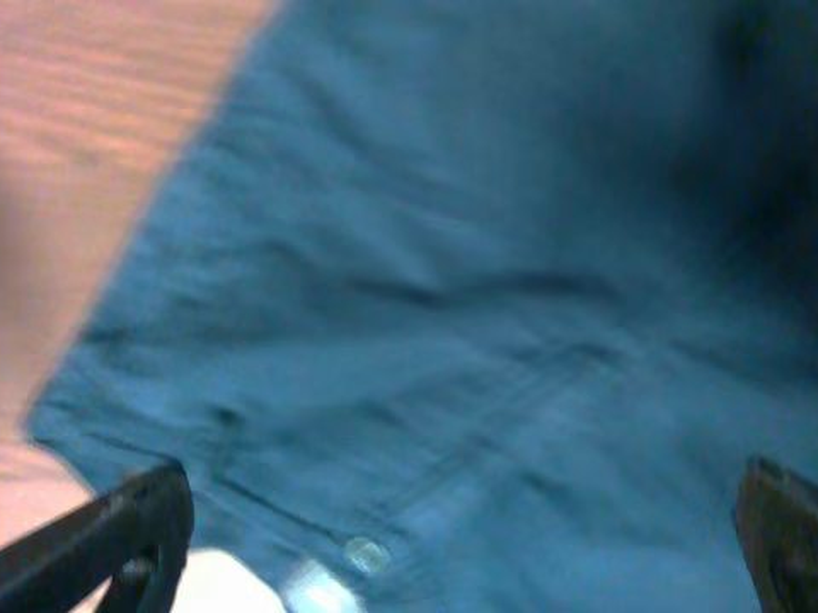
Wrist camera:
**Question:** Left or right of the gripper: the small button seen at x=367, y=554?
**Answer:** Left.

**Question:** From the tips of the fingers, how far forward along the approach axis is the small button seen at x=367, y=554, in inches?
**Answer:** Approximately 5.3in.

